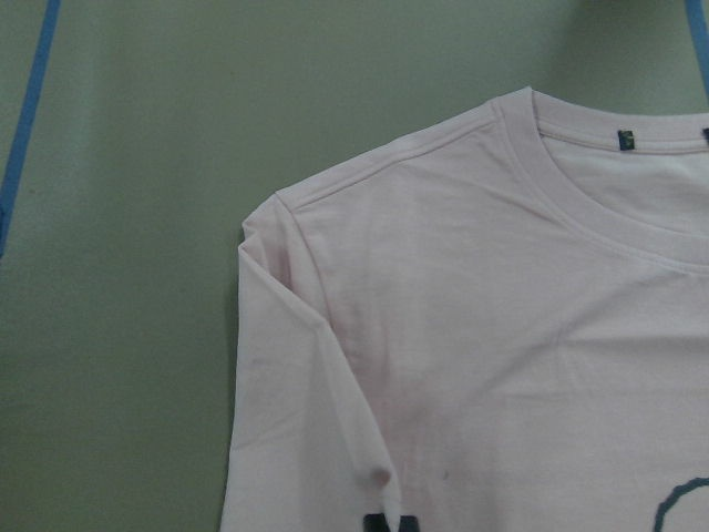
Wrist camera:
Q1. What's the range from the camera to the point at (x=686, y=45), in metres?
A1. 0.301

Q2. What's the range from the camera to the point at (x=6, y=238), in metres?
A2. 0.279

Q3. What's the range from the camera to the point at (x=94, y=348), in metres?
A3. 0.258

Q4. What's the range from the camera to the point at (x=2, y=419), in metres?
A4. 0.248

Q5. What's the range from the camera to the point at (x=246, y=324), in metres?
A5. 0.255

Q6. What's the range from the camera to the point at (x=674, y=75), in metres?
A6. 0.295

